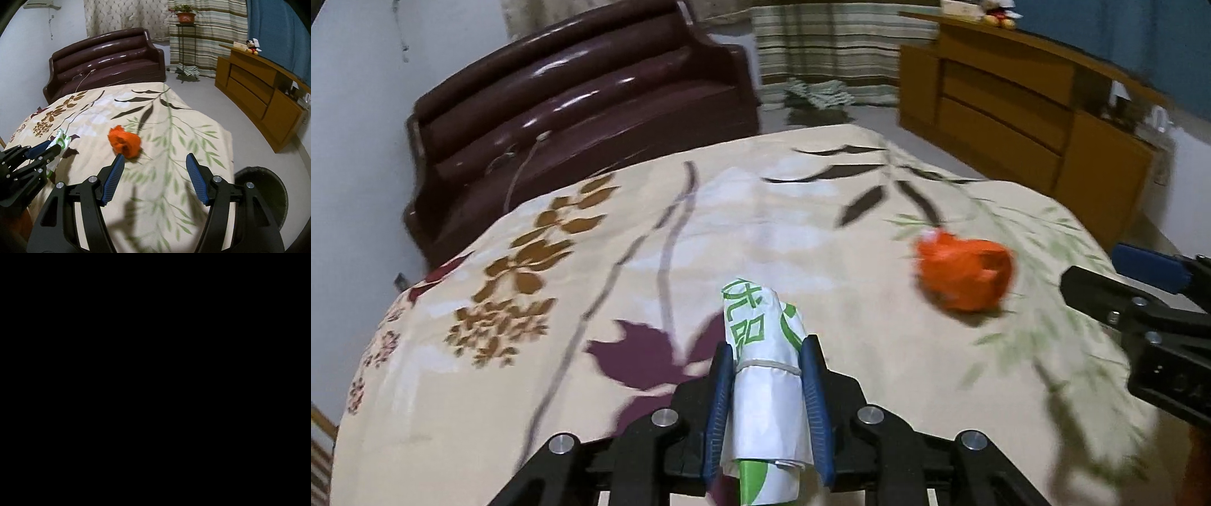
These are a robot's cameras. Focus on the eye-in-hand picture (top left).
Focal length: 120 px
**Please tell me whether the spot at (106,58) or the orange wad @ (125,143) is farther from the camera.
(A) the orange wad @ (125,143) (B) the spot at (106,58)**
(B) the spot at (106,58)

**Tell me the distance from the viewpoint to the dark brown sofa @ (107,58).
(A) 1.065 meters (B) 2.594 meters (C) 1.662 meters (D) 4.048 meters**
(C) 1.662 meters

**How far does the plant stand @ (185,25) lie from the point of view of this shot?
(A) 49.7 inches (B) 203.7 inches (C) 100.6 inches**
(A) 49.7 inches

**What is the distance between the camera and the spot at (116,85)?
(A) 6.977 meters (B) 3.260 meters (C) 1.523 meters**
(C) 1.523 meters

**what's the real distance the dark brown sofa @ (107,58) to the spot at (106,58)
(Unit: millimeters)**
31 millimeters.

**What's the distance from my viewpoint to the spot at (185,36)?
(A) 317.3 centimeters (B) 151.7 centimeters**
(B) 151.7 centimeters

